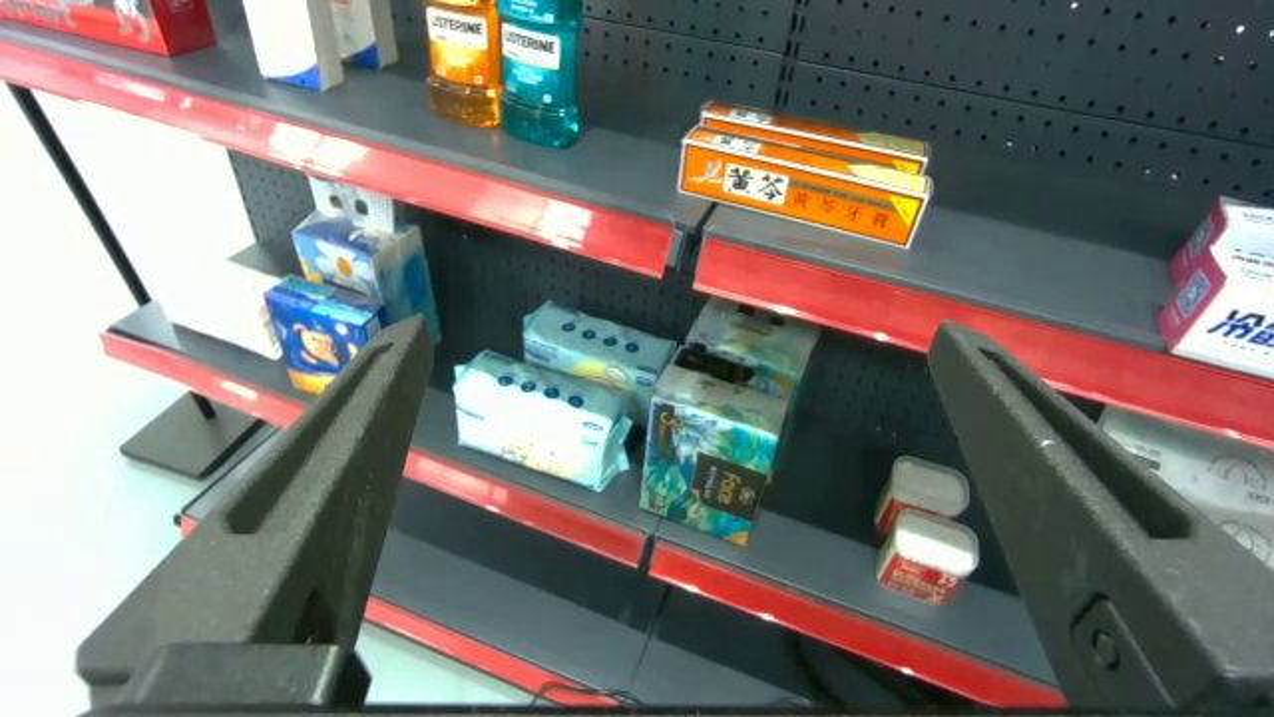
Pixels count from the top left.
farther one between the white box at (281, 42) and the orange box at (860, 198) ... The white box.
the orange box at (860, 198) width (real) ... 5 cm.
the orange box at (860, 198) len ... 18 cm.
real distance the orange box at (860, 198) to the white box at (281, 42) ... 54 cm.
